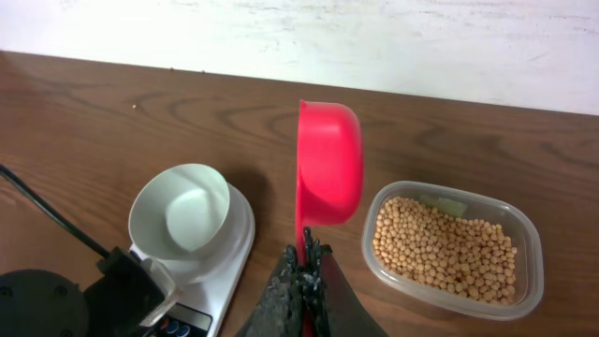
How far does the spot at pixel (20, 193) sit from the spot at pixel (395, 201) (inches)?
23.2
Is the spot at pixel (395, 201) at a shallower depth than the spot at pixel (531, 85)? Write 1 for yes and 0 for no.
1
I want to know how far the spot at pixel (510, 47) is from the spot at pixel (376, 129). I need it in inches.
8.1
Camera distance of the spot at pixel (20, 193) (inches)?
19.6
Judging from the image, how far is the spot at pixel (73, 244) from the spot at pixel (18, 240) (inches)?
3.7
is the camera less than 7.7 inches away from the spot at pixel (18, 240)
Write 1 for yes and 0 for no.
0
